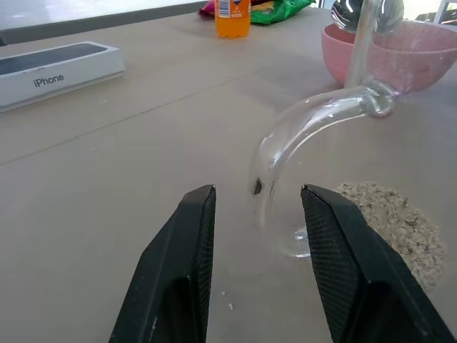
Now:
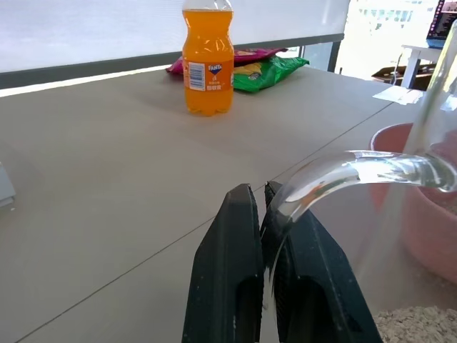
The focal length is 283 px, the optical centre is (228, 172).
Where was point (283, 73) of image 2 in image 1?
[292, 10]
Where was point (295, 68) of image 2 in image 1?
[303, 7]
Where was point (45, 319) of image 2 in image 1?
[159, 103]
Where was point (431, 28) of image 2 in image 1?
out of view
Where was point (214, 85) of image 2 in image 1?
[236, 13]
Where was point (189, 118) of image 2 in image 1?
[219, 40]
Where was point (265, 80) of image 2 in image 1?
[276, 14]
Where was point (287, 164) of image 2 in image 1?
[284, 59]
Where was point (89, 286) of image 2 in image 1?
[176, 96]
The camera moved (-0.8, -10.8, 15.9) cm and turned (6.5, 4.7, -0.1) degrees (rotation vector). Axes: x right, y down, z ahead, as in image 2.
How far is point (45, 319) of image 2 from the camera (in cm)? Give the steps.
Match in image 1: (159, 103)
Lens distortion: small
With the camera's turn undone = (159, 103) rotated by (-6.5, -4.7, 0.1) degrees = (136, 135)
Parallax in y = 135 − 319 = -184 px
Pixels from centre = 135 − 172 = -37 px
Depth = (focal length × move down − pixels from centre × move ahead) ÷ parallax = (283 × (-10.8) − (-37) × 15.9) ÷ (-184) = (-3056.4 − (-588.3)) ÷ (-184) = -2468.1 ÷ (-184) = 13.4 cm
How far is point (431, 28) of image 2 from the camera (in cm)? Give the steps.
Match in image 1: out of view, so can't triangulate
Depth by eye ≈ 123.8 cm
